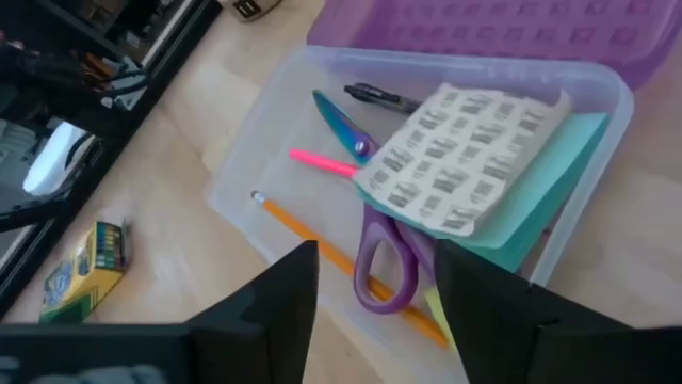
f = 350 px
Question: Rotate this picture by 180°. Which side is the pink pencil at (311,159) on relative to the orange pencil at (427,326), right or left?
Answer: Right

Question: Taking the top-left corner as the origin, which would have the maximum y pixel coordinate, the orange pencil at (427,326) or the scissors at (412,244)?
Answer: The orange pencil

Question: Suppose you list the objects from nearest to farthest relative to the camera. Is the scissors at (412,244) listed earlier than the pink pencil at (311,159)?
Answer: Yes

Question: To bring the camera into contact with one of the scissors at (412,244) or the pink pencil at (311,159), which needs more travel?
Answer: The pink pencil

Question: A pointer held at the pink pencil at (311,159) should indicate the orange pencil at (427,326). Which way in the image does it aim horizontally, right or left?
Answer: Right

